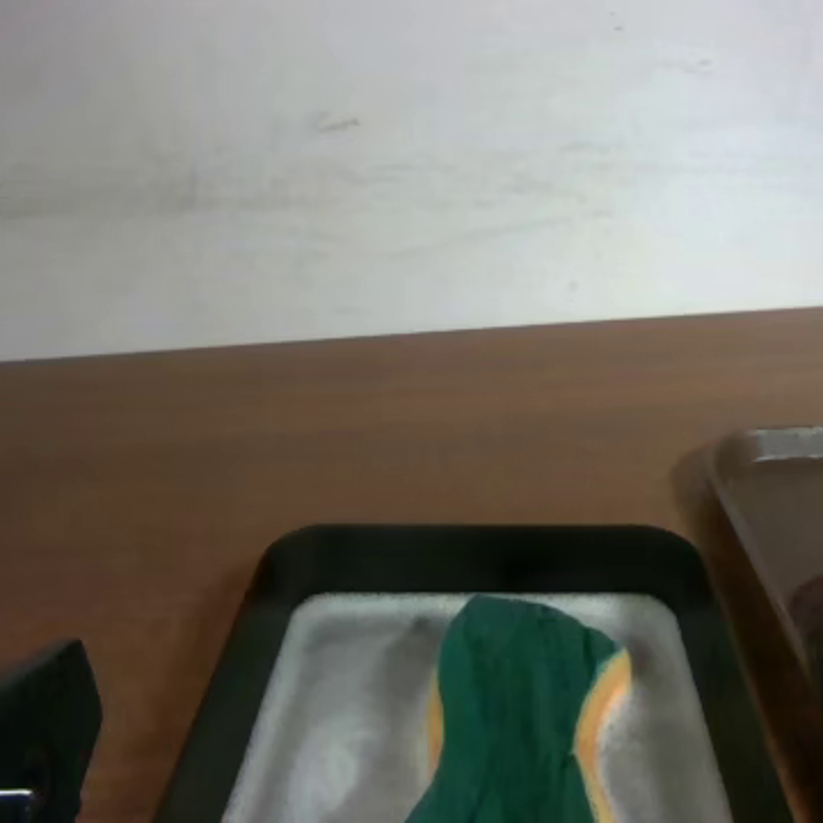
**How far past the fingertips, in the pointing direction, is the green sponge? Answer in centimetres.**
12.6 cm.

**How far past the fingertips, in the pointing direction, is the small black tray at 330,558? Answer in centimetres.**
20.6 cm.

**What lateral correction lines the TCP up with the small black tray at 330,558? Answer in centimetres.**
6.3 cm left.

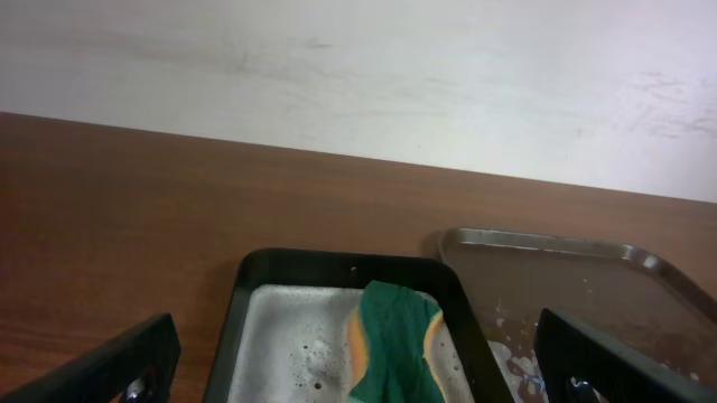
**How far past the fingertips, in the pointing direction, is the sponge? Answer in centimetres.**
14.1 cm.

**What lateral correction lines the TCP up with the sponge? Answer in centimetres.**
2.9 cm right.

